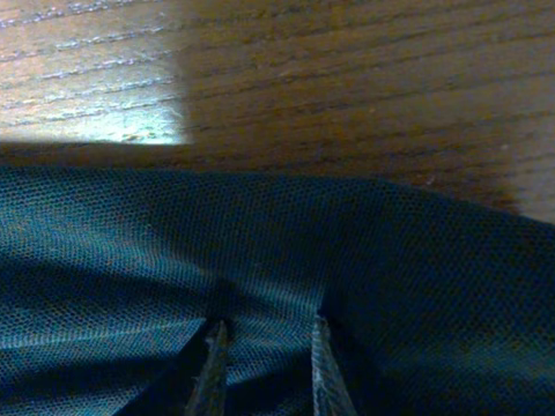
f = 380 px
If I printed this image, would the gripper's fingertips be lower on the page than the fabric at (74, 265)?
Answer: yes
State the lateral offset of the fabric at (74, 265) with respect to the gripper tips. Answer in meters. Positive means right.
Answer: -0.046
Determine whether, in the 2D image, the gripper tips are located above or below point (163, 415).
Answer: above
